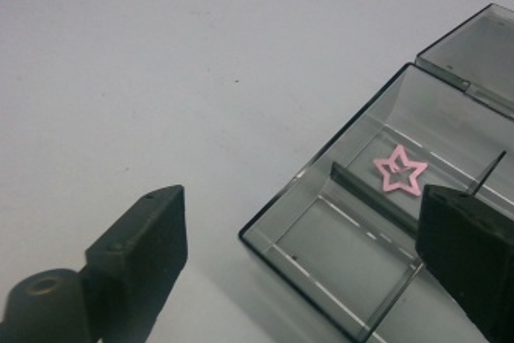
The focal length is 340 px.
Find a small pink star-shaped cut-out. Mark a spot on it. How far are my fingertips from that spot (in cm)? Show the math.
Where the fingertips would meet: pixel (299, 212), depth: about 11.2 cm
Small pink star-shaped cut-out: pixel (385, 165), depth: about 19.3 cm
Ahead = object depth - fingertip depth = 19.3 - 11.2 = 8.1 cm
Right of the fingertips: about 5.6 cm
Down from the fingertips: about -2.1 cm
Distance = sqrt(ahead^2 + right^2 + down^2) = sqrt(8.1^2 + 5.6^2 + (-2.1)^2) = 10.1 cm
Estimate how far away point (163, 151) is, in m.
0.21
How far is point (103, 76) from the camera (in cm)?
24.6
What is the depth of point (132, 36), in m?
0.27
